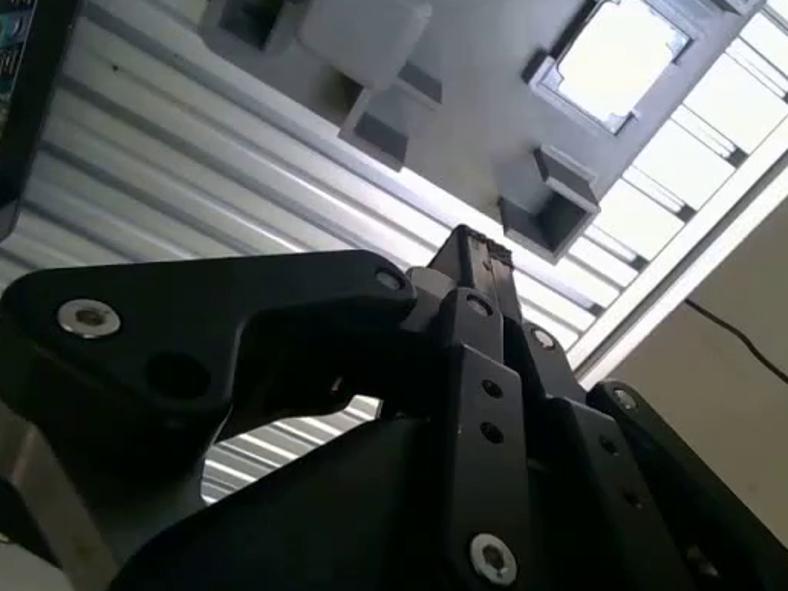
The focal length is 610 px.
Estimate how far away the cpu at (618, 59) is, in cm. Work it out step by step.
Actual size ≈ 4.2 cm
Opposite edges: (582, 32), (651, 84)
Apparent size = sqrt((651 - 582)^2 + (84 - 32)^2) = 86 px
Depth = focal length * actual size / apparent size = 610 * 4.2 / 86 = 29.8 cm
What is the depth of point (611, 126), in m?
0.303
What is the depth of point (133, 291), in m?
0.077
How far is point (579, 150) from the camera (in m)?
0.319
